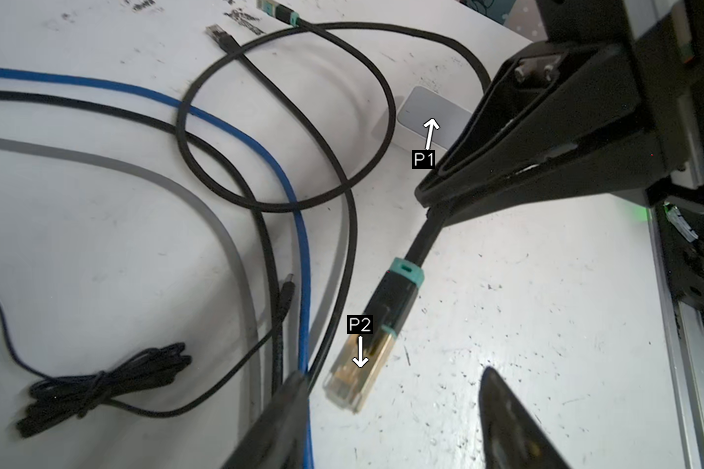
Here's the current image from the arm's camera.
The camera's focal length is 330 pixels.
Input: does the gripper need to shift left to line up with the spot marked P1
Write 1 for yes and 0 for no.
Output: 0
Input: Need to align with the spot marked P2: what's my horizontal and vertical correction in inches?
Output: 0.3 to the left / 0.1 up
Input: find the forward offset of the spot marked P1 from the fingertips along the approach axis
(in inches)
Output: 10.0
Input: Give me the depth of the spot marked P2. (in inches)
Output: 3.8
